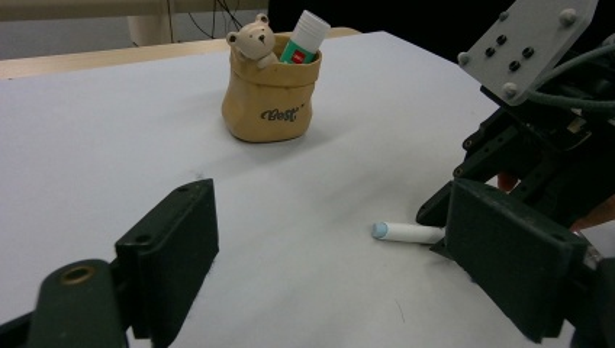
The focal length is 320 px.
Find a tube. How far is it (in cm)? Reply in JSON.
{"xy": [305, 36], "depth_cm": 25.6}
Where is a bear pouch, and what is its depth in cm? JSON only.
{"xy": [269, 102], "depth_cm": 25.8}
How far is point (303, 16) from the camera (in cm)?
25.1
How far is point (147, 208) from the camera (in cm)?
21.2
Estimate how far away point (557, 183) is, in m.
0.160
